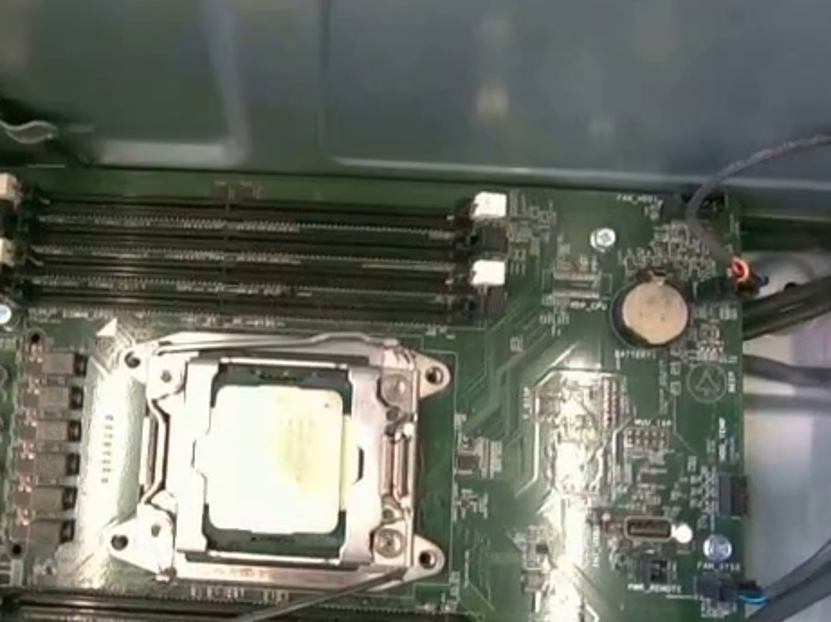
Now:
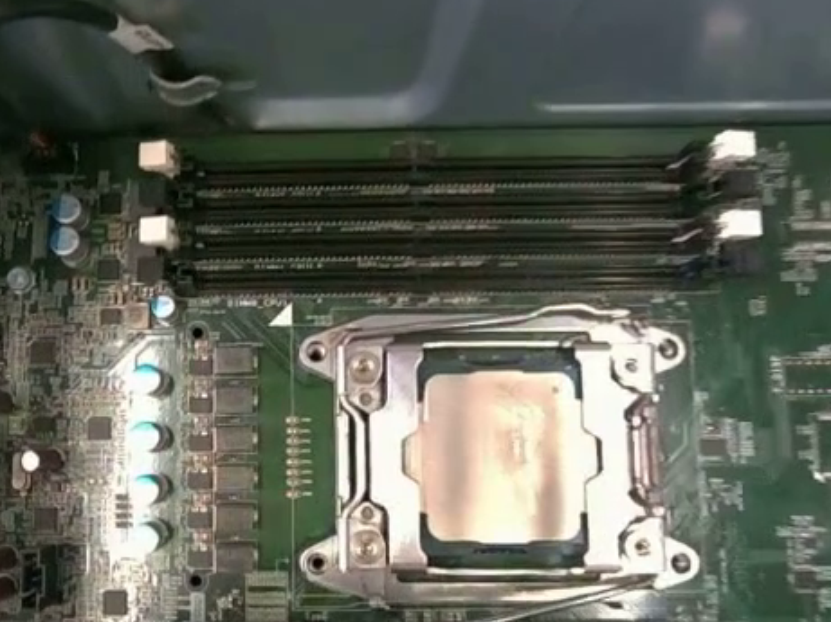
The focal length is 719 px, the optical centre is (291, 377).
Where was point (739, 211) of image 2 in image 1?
[487, 262]
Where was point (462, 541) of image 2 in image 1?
[237, 530]
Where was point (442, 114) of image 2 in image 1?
[253, 161]
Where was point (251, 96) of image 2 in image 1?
[92, 137]
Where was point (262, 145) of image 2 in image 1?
[105, 178]
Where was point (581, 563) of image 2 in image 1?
[337, 554]
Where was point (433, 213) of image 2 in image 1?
[243, 246]
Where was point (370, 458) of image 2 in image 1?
[168, 454]
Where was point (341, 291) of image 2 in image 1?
[160, 309]
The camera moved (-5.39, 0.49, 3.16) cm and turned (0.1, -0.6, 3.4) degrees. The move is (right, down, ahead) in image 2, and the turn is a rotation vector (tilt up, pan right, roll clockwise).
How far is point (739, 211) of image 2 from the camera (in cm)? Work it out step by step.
Match in image 1: (487, 262)
Lens distortion: small
With the camera's turn undone = (487, 262) rotated by (-0.1, 0.6, -3.4) degrees = (488, 251)
Disparity in x = 488 - 739 = -251 px
Pixels from centre = 488 - 291 = 197 px
Depth = (focal length * move right - pixels from centre * move ahead) / disparity = (719 * (-5.39) - 197 * 3.16) / (-251) = (-3875.41 - 622.52) / (-251) = -4497.93 / (-251) = 17.9 cm
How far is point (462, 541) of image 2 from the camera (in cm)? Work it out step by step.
Match in image 1: (237, 530)
Lens distortion: small
With the camera's turn undone = (237, 530) rotated by (-0.1, 0.6, -3.4) degrees = (254, 534)
Disparity in x = 254 - 462 = -208 px
Pixels from centre = 254 - 291 = -37 px
Depth = (focal length * move right - pixels from centre * move ahead) / disparity = (719 * (-5.39) - (-37) * 3.16) / (-208) = (-3875.41 - (-116.92)) / (-208) = -3758.49 / (-208) = 18.1 cm
